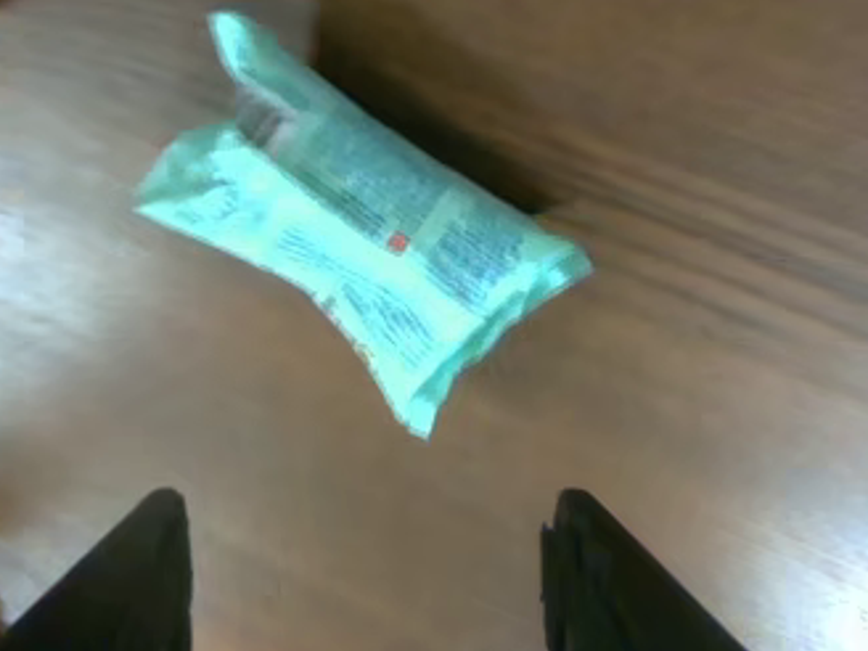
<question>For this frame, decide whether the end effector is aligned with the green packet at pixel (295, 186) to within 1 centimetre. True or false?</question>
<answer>false</answer>
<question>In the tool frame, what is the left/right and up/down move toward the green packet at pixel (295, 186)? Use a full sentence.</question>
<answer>In the tool frame, pointing the fingers straight at the green packet at pixel (295, 186) calls for a shift of 0.018 metres left and 0.021 metres down.</answer>
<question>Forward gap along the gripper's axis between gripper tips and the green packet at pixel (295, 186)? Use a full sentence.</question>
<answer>The approach depth from the fingertips to the green packet at pixel (295, 186) is about 0.153 metres.</answer>
